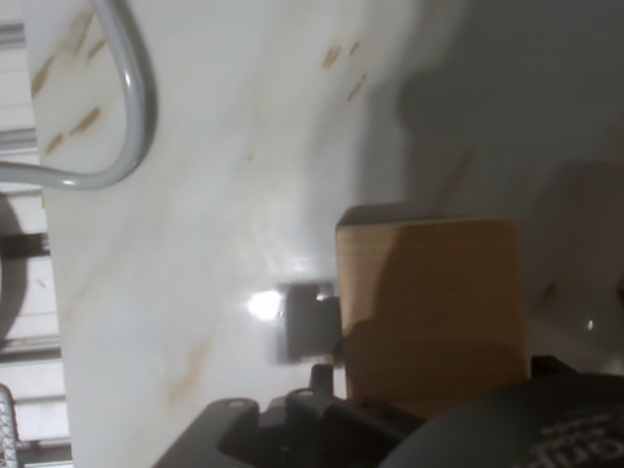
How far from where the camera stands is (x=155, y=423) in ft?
0.847

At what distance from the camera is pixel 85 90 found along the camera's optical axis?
0.838 ft

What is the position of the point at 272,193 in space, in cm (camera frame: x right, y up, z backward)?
(-1.7, 1.8, -25.4)

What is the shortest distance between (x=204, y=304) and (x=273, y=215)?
4.9cm

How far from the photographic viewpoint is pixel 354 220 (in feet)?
0.826

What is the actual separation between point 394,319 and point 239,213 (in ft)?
0.313

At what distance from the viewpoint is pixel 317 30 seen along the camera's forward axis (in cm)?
25.1

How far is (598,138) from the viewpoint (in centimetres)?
24.7

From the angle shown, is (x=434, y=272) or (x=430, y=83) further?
(x=430, y=83)

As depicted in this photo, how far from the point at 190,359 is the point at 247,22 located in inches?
5.77

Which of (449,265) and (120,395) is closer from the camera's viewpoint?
(449,265)

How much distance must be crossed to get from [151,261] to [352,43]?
12.7 cm

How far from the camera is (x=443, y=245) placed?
0.190 metres

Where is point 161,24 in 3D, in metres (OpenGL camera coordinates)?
(-0.064, 0.089, -0.253)

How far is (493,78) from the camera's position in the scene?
0.248 metres

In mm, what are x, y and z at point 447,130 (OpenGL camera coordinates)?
(58, 44, -250)

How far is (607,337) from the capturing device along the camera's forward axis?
0.819 ft

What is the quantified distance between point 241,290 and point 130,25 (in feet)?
0.401

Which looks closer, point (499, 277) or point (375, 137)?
point (499, 277)

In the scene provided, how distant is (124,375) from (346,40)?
17.3 centimetres

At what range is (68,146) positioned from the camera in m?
0.256
